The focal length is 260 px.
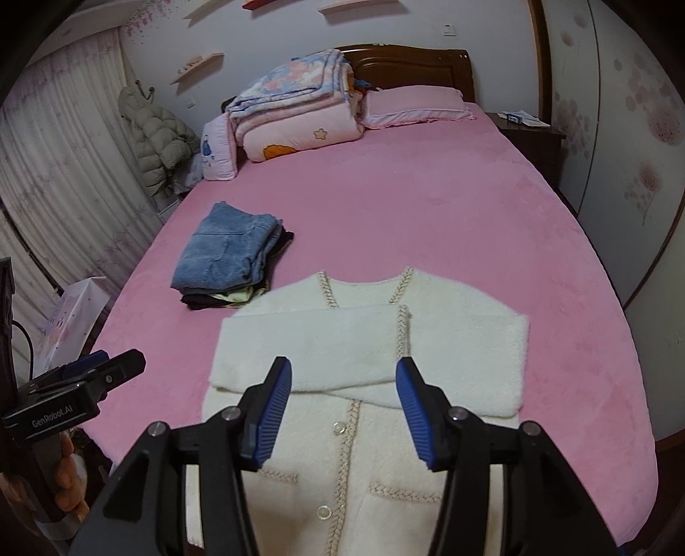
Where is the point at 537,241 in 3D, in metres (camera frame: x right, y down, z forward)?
(0.470, -0.130, 0.498)

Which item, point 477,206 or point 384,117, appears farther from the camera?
point 384,117

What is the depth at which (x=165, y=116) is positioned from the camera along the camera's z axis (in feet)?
4.224

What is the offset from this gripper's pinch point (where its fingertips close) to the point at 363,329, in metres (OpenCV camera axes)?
(0.033, 0.025, 0.332)

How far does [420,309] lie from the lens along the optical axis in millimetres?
470

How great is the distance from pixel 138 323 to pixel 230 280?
1.567 ft

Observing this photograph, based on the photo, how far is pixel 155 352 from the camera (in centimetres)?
58.1

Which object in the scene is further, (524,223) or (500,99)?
(500,99)

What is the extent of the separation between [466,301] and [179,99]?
261.1cm

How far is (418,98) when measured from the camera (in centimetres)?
113.3

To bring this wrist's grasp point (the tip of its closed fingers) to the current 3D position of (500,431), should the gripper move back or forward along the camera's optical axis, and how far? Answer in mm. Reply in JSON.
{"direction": "back", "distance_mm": 60}

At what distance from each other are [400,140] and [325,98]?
1.353ft

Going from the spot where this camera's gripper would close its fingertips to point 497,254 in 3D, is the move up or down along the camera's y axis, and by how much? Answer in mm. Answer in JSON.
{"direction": "up", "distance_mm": 127}

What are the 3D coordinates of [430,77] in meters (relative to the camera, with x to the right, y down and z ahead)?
(0.542, -1.366, 1.152)

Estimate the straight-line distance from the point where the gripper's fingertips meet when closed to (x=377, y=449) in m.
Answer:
0.278

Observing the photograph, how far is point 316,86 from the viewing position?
36.61 inches

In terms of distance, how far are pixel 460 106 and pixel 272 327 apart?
1461 millimetres

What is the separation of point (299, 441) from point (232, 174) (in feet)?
4.485

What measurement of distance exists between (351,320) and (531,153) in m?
1.608

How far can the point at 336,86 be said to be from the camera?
3.073ft

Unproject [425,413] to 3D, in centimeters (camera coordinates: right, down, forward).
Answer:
(2.8, 4.1, 8.1)

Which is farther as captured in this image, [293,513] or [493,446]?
[293,513]

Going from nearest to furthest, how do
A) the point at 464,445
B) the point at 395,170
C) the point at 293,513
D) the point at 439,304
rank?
1. the point at 464,445
2. the point at 293,513
3. the point at 439,304
4. the point at 395,170

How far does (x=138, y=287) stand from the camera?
2.750 feet

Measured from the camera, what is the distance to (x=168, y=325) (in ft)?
2.083

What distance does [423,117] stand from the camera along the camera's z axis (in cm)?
112.1

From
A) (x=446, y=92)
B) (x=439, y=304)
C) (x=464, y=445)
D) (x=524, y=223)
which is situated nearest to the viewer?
(x=464, y=445)
